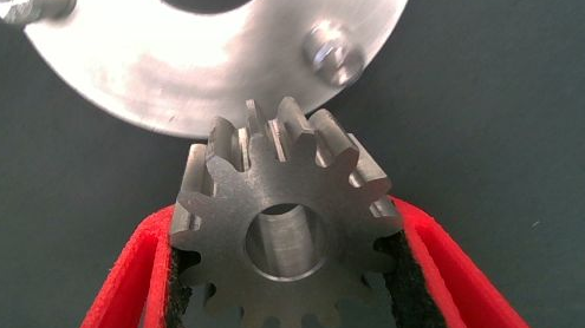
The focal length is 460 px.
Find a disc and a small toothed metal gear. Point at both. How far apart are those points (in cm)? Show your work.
Disc: at (166, 66), depth ≈ 15.6 cm
Small toothed metal gear: at (299, 247), depth ≈ 8.7 cm
Gap across the image ≈ 5.4 cm
Depth gap = 15.6 - 8.7 = 6.9 cm
Straight-line distance = √(gap across the image² + depth gap²) = √(5.4² + 6.9²) = 8.8 cm
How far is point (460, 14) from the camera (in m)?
0.152
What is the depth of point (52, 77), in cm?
16.4
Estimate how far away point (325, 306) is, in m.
0.084
